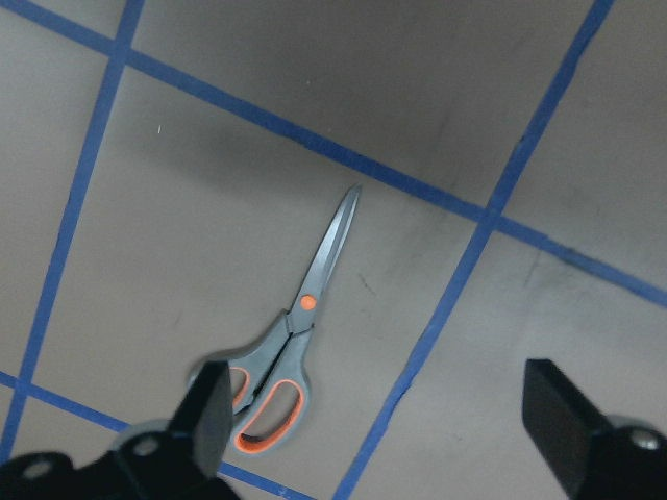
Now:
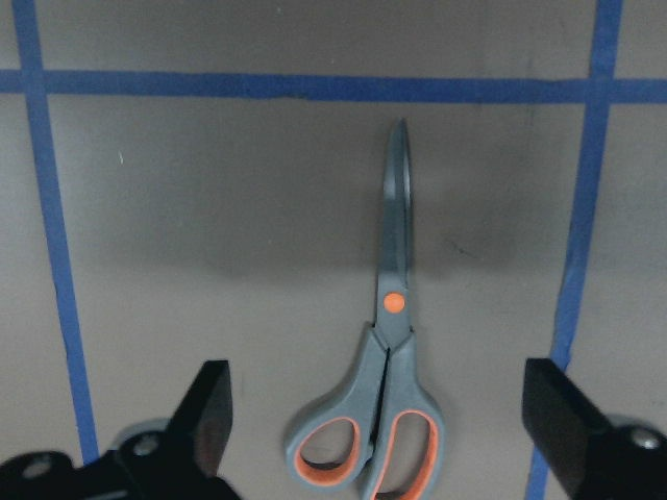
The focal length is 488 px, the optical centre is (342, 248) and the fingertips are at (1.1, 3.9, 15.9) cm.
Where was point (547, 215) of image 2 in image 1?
[430, 283]
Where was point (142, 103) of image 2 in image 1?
[190, 100]
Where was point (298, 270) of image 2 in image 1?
[251, 254]
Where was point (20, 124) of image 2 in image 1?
[96, 75]
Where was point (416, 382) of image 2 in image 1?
[301, 363]
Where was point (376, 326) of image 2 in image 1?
[289, 314]
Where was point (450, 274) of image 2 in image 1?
[353, 298]
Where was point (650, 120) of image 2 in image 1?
[513, 250]
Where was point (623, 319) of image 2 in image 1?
[453, 371]
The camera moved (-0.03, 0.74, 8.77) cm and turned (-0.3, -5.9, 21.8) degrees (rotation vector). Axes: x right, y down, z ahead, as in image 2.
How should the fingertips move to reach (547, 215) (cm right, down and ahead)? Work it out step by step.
In image 1: (430, 283)
Lens distortion: small
Without the rotation = (430, 283) rotated by (0.3, 5.9, -21.8) degrees = (488, 236)
Disparity in x = 488 - 547 = -59 px
Pixels from centre = 488 - 342 = 146 px
Depth = (focal length * move right - pixels from centre * move ahead) / disparity = (488 * (-0.03) - 146 * 8.77) / (-59) = (-14.64 - 1280.42) / (-59) = -1295.06 / (-59) = 22.0 cm
Right of the camera = (x - centre x) * depth / focal length = (547 - 342) * 22.0 / 488 = 9.2 cm
Down from the camera = (y - centre y) * depth / focal length = (215 - 248) * 22.0 / 488 = -1.5 cm
Offset = (right, down, depth) - fingertips = (9.2, -1.5, 22.0) - (1.1, 3.9, 15.9) = (8.1, -5.4, 6.1) cm
Is that point where the fingertips would close? no
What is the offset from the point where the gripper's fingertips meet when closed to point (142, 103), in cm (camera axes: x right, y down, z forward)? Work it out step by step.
In image 1: (190, 100)
Lens distortion: small
Without the rotation = (190, 100) rotated by (0.3, 5.9, -21.8) degrees = (200, 158)
Disparity in x = 200 - 142 = 58 px
Pixels from centre = 200 - 342 = -142 px
Depth = (focal length * move right - pixels from centre * move ahead) / disparity = (488 * (-0.03) - (-142) * 8.77) / 58 = (-14.64 - (-1245.34)) / 58 = 1230.7 / 58 = 21.2 cm
Right of the camera = (x - centre x) * depth / focal length = (142 - 342) * 21.2 / 488 = -8.7 cm
Down from the camera = (y - centre y) * depth / focal length = (103 - 248) * 21.2 / 488 = -6.3 cm
Offset = (right, down, depth) - fingertips = (-8.7, -6.3, 21.2) - (1.1, 3.9, 15.9) = (-9.8, -10.2, 5.3) cm
Is that point where the fingertips would close? no
